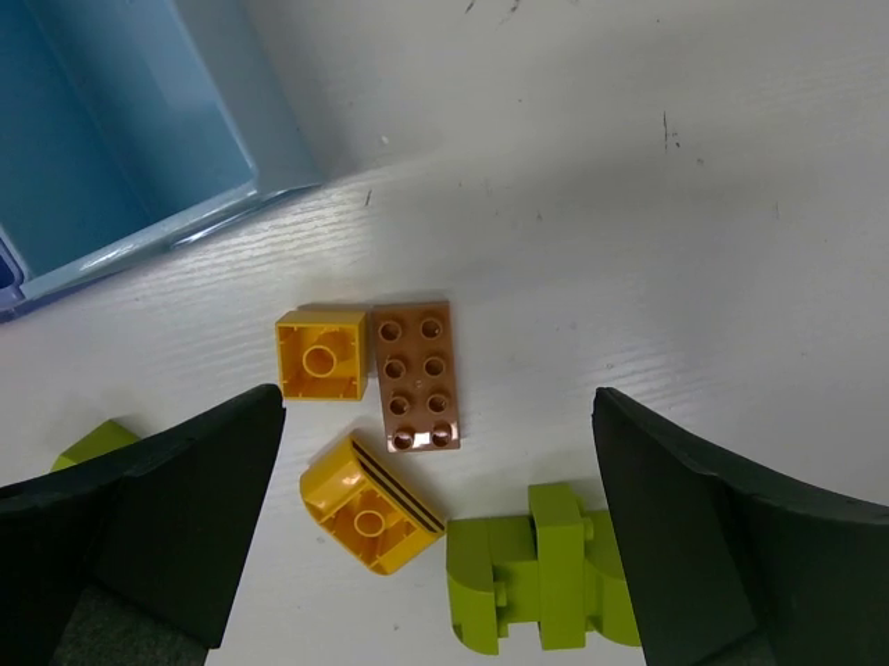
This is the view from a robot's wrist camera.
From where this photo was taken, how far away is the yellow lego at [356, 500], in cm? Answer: ~23.0 centimetres
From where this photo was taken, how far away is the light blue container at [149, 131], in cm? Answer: ~20.2 centimetres
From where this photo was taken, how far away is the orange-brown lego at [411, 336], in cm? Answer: ~21.9 centimetres
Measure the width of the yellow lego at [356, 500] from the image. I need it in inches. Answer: ~1.4 inches
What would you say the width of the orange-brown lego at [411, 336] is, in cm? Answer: ~3.1 centimetres
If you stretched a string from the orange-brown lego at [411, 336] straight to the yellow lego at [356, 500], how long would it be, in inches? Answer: ~2.9 inches
